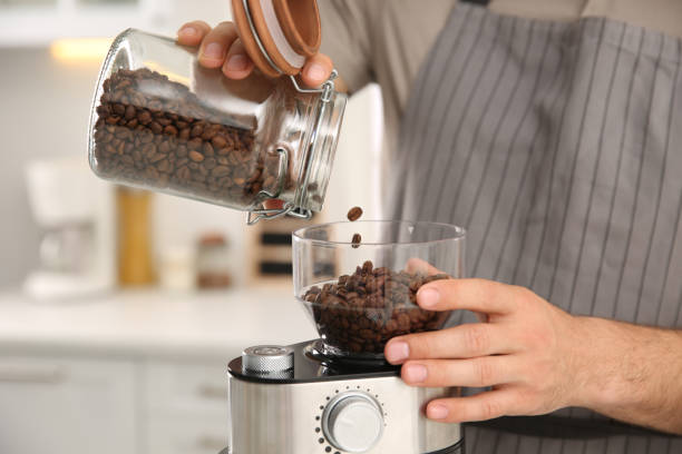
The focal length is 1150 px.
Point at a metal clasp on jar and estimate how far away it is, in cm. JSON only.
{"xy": [307, 164], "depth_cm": 75.2}
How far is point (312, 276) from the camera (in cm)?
74.7
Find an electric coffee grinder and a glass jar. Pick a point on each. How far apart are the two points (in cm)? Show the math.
Electric coffee grinder: pixel (350, 348), depth ≈ 72.9 cm
Glass jar: pixel (211, 129), depth ≈ 72.5 cm
Difference in the image plane ≈ 16.4 cm
Depth difference = 72.9 - 72.5 = 0.4 cm
Straight-line distance = √(difference in the image plane² + depth difference²) = √(16.4² + 0.4²) = 16.4 cm
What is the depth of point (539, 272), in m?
0.982
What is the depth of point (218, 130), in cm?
72.7
